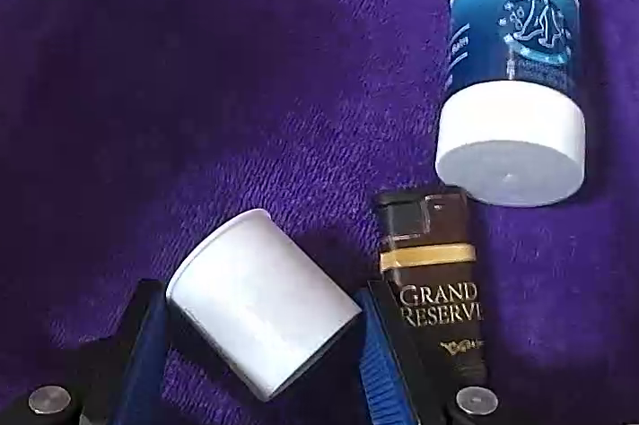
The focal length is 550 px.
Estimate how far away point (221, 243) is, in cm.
10.9
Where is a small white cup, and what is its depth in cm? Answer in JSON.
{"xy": [261, 307], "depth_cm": 10.3}
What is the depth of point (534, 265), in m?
0.125
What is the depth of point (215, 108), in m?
0.155
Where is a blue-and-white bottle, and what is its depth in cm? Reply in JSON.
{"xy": [517, 56], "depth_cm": 11.2}
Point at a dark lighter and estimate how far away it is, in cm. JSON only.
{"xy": [434, 299], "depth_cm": 11.6}
